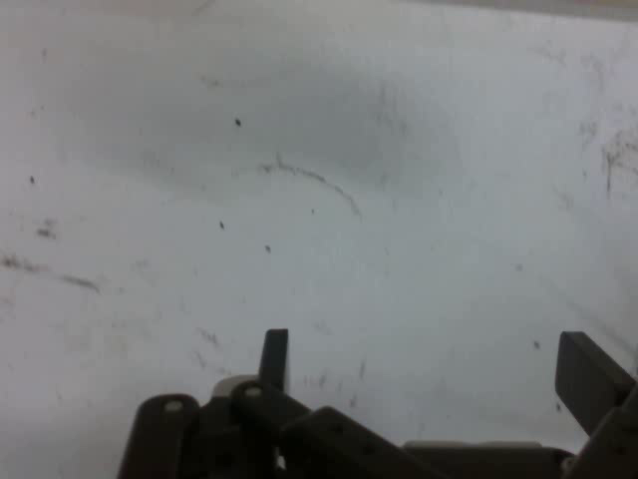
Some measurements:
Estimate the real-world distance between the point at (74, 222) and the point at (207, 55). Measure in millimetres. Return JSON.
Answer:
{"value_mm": 96}
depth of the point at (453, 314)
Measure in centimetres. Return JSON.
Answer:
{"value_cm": 29.2}
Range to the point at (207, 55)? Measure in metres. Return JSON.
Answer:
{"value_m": 0.271}
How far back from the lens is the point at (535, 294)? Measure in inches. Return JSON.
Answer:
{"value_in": 11.6}
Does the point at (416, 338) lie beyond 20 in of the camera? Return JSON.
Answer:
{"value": false}
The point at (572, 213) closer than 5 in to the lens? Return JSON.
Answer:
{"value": false}
